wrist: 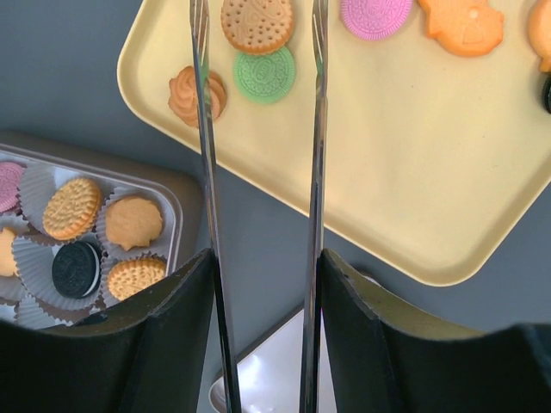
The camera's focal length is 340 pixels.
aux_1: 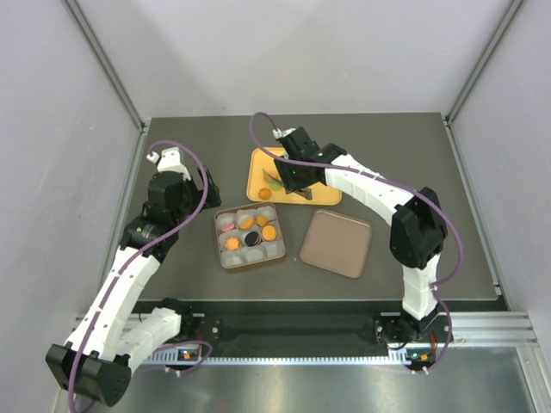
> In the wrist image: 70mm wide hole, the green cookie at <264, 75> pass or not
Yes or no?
Yes.
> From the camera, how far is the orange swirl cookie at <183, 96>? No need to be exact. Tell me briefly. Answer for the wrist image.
The range from the camera to the orange swirl cookie at <183, 96> is 237mm.
